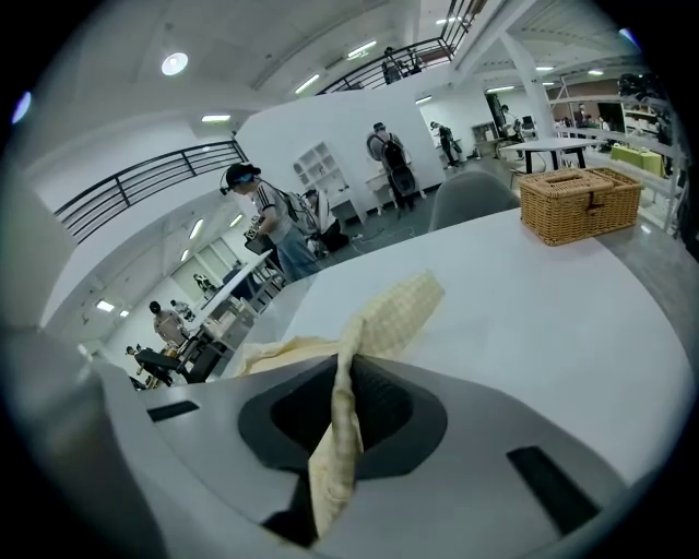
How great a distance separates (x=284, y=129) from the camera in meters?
2.827

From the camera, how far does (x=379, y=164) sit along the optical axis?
3025 mm

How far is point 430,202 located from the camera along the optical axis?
2.625 m

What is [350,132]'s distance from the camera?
107.31 inches

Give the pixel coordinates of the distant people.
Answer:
[165,322]

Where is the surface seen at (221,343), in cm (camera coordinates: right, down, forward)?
(-125.9, 65.7, 130.2)

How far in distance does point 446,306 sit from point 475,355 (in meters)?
0.094

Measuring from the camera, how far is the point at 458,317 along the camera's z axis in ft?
0.727

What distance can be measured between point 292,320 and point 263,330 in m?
0.125

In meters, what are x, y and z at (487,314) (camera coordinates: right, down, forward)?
(0.200, 0.057, 0.196)

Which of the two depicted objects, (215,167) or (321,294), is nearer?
(321,294)

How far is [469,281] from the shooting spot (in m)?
0.256

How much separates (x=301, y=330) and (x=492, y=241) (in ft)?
1.574

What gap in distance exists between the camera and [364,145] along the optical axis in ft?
9.336

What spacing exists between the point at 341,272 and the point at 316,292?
0.098 meters

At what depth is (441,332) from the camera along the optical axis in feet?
0.716
